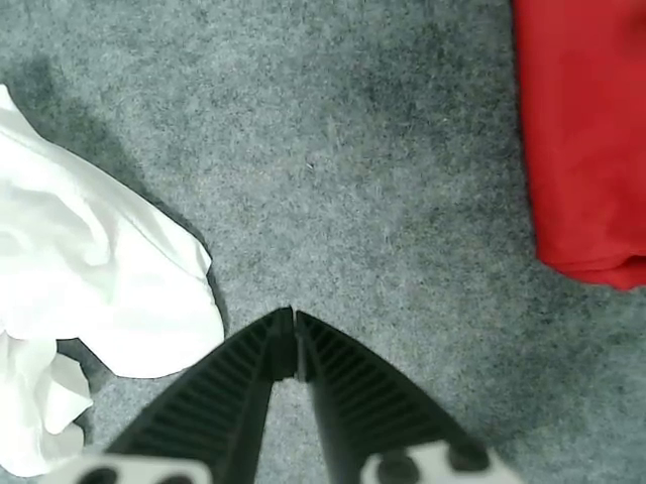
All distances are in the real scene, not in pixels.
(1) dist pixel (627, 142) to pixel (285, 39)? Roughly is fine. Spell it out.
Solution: six inches
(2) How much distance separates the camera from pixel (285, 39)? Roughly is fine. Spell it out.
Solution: eight inches
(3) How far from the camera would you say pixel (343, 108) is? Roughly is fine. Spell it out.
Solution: eight inches
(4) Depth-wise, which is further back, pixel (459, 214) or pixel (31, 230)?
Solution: pixel (459, 214)
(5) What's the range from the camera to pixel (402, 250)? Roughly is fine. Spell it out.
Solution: nine inches
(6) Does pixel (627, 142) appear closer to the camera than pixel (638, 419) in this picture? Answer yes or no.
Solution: yes
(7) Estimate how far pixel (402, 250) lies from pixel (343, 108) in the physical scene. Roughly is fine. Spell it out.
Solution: three inches
